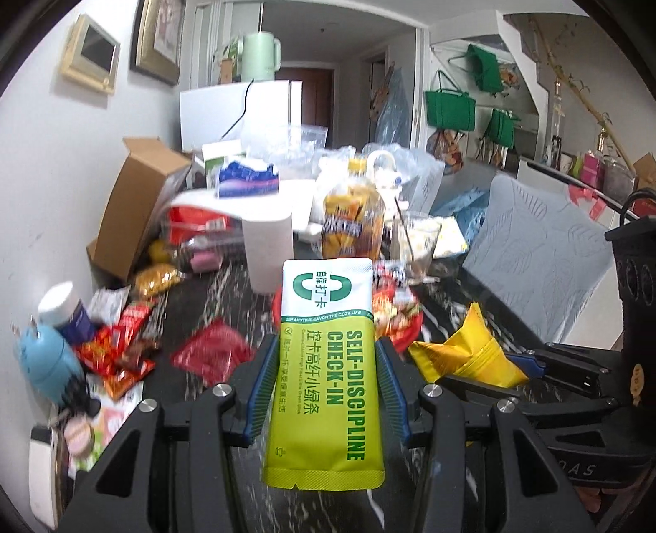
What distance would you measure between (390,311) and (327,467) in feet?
0.659

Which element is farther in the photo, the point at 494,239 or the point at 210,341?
the point at 494,239

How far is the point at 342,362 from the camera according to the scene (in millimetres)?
111

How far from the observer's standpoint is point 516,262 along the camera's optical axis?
0.563 meters

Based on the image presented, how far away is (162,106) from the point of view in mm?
723

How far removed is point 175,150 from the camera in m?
0.948

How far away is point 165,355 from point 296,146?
0.605m

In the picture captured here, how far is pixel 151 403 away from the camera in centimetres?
6.1

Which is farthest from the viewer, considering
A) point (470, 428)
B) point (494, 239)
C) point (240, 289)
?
point (494, 239)

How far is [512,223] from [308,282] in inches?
27.82

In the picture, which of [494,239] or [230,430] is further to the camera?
[494,239]

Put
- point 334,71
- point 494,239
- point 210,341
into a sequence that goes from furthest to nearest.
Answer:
1. point 334,71
2. point 494,239
3. point 210,341

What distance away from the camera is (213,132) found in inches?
33.35

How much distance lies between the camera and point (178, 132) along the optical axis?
96.8 centimetres

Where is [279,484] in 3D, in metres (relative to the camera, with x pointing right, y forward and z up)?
(-0.019, 0.074, -0.088)

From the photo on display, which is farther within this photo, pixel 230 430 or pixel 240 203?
pixel 240 203

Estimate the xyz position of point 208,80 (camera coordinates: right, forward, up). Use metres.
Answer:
(-0.737, 1.163, 1.172)

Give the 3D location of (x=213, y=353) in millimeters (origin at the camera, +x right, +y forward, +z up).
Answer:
(-123, 245, -93)

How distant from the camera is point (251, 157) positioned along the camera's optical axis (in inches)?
25.83

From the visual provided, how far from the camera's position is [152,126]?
0.653 m

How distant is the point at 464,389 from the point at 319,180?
1.819 feet

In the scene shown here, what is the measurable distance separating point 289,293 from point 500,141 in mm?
2632

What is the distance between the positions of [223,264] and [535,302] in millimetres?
750
